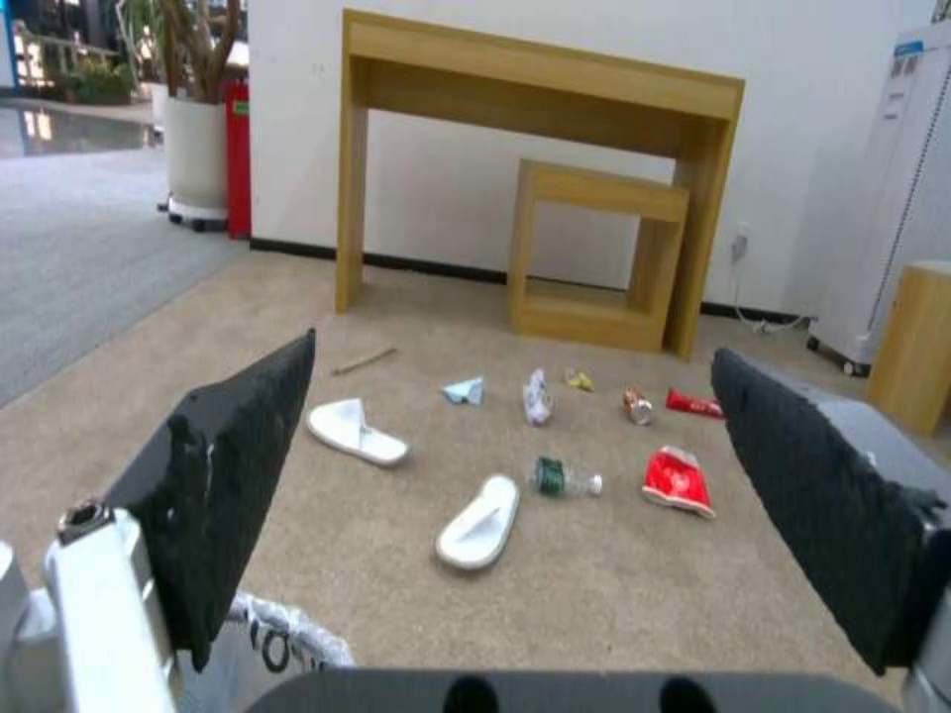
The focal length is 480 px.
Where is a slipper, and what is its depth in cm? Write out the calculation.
Position in the image: (471, 543)
Edges: (465, 509), (504, 543)
Size in the image = sqrt((504 - 465)**2 + (543 - 509)**2) = 52 px
Physical size ~ 8.7 cm
Distance from the camera = focal length * physical size / size in the image = 480 * 8.7 / 52 = 80.3 cm
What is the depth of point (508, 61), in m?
1.508
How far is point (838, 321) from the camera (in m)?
2.010
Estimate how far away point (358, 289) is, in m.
1.902
